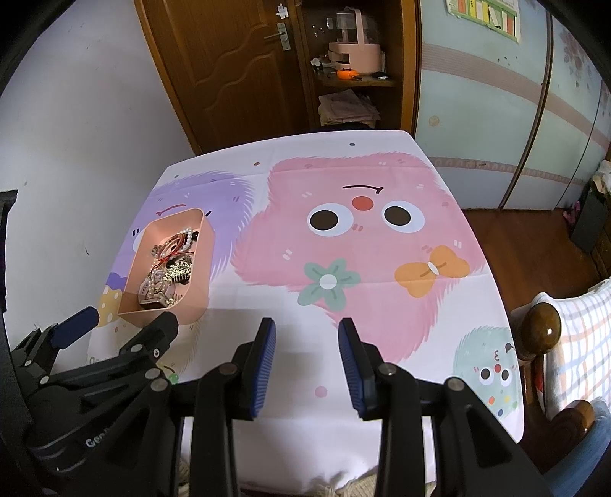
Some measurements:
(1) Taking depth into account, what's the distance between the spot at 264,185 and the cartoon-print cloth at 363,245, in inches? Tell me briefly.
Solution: About 8.8 in.
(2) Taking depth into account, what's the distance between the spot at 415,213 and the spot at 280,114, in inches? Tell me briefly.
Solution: About 52.7 in.
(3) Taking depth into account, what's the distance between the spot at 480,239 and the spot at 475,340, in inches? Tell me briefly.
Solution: About 46.0 in.
